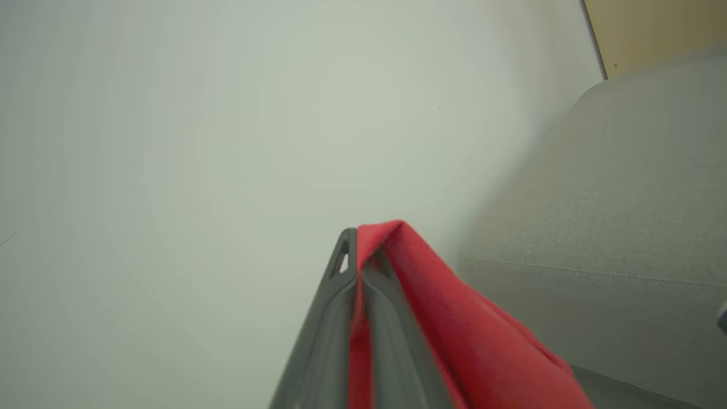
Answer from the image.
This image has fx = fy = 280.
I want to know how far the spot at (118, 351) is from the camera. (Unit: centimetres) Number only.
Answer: 49.2
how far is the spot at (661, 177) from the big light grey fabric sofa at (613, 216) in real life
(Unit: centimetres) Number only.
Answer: 11.5
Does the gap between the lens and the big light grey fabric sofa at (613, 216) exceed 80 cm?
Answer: no
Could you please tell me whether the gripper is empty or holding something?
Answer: The gripper is holding a piece of red fabric between its fingers.
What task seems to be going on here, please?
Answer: The gripper seems to be picking up or moving a red cloth next to a grey upholstered piece of furniture.
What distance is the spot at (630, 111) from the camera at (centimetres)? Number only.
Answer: 68.5
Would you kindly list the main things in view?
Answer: Gripper fingers, red cloth, grey upholstered furniture, pale plain surface, tan panel
